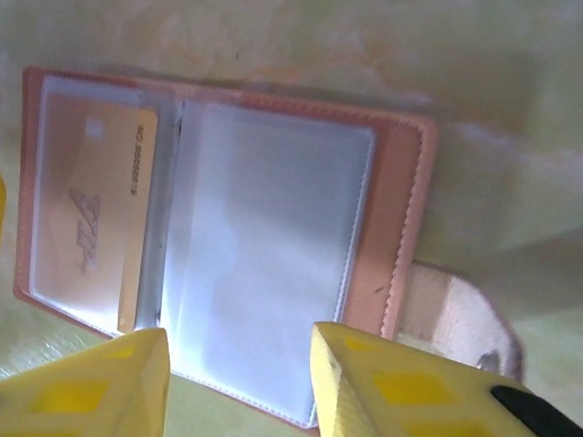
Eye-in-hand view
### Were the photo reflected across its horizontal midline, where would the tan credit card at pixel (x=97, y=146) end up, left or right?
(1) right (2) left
2

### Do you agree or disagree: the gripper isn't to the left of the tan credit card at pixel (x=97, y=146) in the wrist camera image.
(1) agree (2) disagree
1

